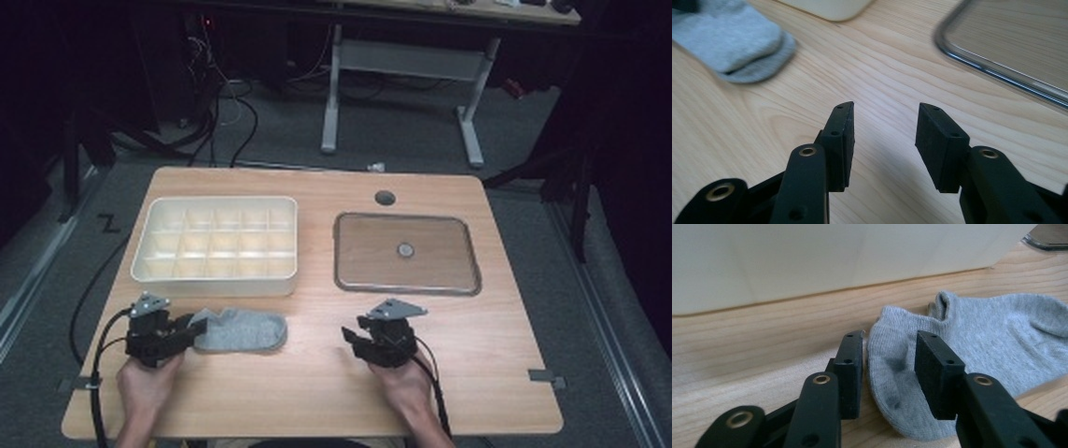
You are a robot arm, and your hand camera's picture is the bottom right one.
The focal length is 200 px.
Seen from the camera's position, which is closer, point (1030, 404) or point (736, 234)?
point (736, 234)

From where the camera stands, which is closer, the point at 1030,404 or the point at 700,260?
the point at 700,260

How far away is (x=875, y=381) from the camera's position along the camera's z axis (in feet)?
0.308

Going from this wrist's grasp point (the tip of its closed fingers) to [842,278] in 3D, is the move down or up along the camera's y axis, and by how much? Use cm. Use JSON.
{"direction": "up", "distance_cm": 4.3}

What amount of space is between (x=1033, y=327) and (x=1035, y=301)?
0.021 meters

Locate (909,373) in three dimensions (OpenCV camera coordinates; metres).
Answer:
(0.020, 0.019, 0.103)

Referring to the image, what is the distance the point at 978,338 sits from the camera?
13.8cm

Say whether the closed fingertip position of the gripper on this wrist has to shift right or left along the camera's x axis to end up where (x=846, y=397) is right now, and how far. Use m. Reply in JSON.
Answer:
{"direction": "left", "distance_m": 0.018}

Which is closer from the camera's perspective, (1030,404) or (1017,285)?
(1030,404)

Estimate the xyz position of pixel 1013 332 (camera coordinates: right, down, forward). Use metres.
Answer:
(0.107, -0.003, 0.151)

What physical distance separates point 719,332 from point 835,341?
0.061m

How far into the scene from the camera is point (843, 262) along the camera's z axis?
4.49 inches

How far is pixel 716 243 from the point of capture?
7.6 centimetres

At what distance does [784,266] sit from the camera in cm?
10.0

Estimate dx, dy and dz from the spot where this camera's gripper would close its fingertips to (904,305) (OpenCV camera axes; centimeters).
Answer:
(1.6, -3.0, 3.6)

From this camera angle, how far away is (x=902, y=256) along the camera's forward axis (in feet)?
0.424

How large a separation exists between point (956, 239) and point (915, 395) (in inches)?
4.23

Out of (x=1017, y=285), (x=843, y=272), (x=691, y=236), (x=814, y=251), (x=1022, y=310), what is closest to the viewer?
(x=691, y=236)

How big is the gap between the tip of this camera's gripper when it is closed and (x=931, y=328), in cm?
3.0

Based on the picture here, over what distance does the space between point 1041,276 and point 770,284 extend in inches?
10.59

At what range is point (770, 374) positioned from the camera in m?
0.103

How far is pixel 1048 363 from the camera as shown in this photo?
0.130 metres

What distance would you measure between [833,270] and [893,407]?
81 mm

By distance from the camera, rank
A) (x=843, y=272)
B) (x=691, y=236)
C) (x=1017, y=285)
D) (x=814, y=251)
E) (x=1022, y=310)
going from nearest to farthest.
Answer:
(x=691, y=236)
(x=814, y=251)
(x=843, y=272)
(x=1022, y=310)
(x=1017, y=285)

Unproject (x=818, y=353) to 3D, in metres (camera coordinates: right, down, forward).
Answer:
(-0.030, 0.010, 0.115)

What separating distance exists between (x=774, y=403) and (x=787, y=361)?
0.022 m

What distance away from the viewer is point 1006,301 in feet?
0.536
